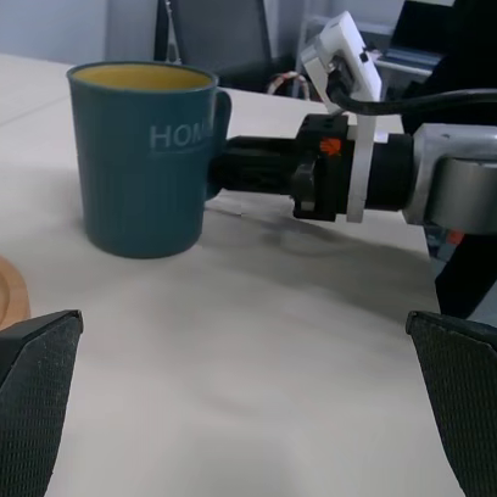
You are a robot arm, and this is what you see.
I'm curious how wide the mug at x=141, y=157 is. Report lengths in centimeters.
7.3 centimeters
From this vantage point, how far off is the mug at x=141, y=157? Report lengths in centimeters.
24.3 centimeters
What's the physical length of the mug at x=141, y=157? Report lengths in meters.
0.117 meters
